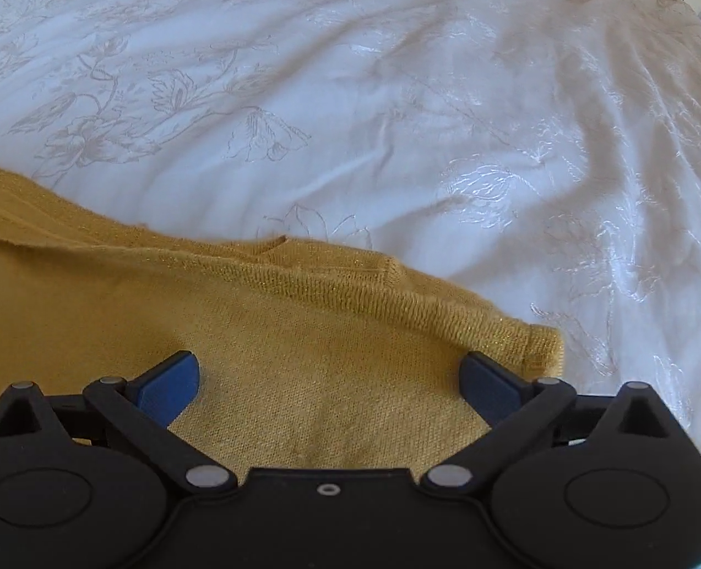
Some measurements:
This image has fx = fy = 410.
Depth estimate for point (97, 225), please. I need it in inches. 7.0 in
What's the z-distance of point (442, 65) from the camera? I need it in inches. 11.3 in
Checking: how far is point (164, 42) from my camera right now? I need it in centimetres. 29.7 cm
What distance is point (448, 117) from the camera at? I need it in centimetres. 24.1 cm
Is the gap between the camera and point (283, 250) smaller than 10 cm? no
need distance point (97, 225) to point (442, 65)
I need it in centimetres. 27.2 cm
